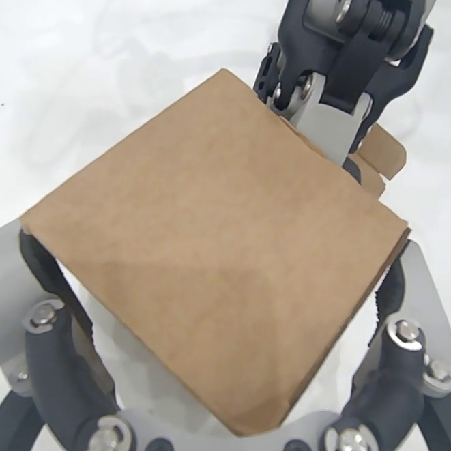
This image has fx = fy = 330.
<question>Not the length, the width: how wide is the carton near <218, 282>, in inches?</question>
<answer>3.2 in</answer>
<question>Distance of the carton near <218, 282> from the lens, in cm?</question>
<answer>8.4 cm</answer>
